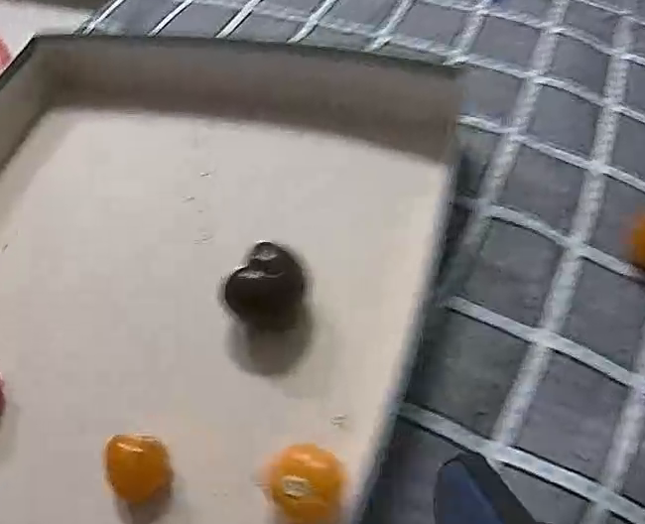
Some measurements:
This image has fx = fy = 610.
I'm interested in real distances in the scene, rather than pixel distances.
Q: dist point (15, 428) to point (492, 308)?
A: 17.0 centimeters
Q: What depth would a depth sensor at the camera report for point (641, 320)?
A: 19.8 centimeters
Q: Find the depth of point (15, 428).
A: 18.7 centimeters
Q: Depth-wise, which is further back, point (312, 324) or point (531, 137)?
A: Point (531, 137)
